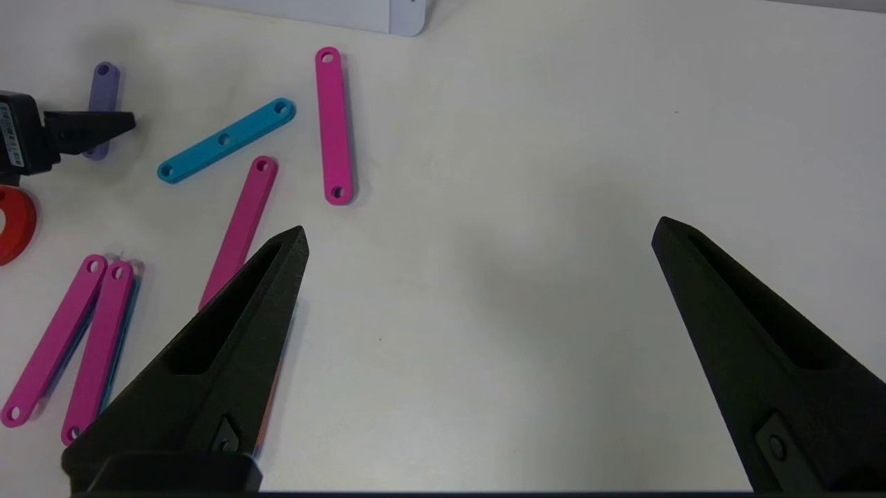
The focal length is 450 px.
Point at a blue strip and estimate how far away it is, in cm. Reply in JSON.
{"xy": [275, 115], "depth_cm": 34.7}
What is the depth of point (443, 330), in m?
0.305
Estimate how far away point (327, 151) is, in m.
0.330
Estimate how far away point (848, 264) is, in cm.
28.7
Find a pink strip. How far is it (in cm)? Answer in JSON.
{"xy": [263, 170], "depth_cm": 34.5}
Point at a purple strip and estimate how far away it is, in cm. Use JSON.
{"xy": [106, 77], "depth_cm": 37.4}
